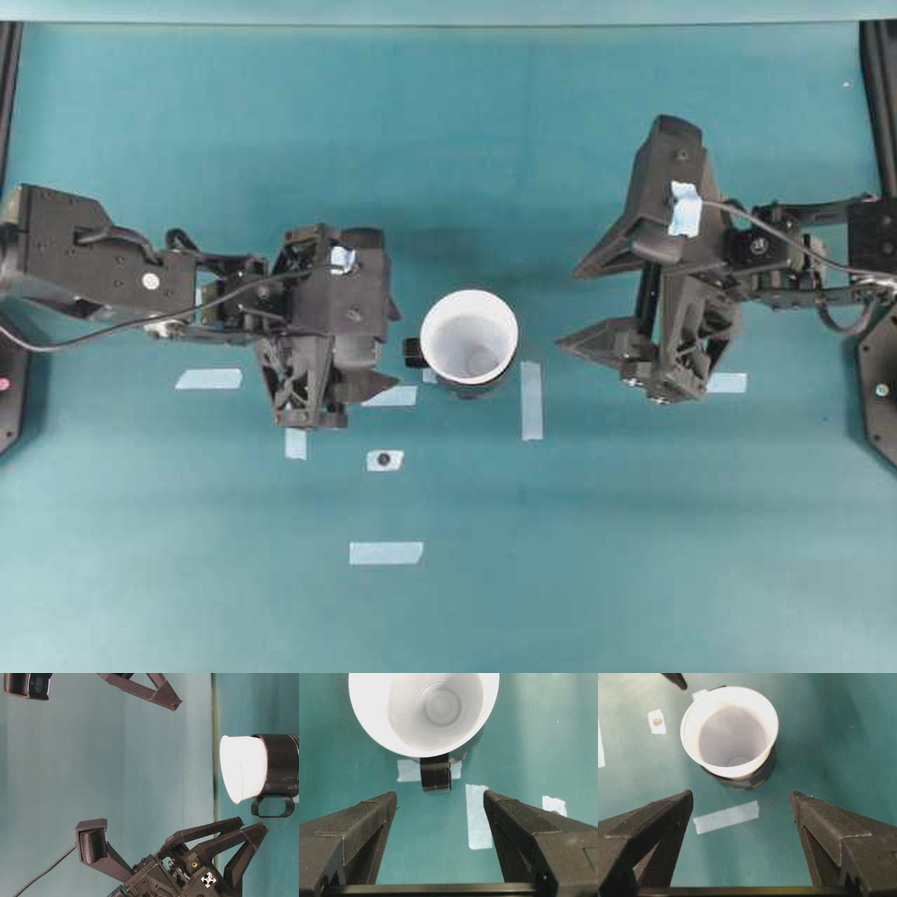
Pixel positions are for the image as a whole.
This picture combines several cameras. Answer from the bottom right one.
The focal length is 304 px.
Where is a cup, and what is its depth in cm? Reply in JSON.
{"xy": [731, 728], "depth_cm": 28.9}
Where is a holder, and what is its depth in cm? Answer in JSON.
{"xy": [747, 779], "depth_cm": 26.3}
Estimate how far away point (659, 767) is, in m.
0.337
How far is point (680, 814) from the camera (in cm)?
13.5
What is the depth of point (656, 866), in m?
0.121
